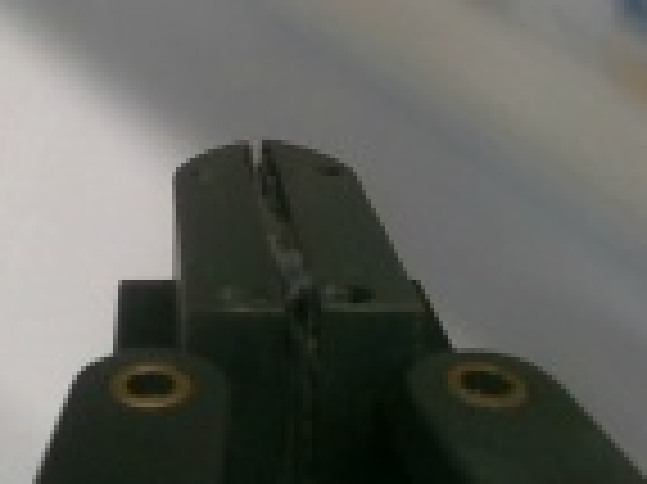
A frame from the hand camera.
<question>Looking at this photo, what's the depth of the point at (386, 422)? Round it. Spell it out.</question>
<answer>three inches</answer>
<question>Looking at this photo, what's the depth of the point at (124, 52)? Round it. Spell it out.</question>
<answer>nine inches</answer>
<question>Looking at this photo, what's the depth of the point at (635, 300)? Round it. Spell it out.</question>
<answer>eight inches</answer>
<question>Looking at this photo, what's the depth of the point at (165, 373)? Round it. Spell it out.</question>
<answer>three inches</answer>
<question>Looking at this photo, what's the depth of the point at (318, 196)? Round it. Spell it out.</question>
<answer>four inches</answer>
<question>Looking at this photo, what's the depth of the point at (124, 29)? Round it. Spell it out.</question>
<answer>nine inches</answer>
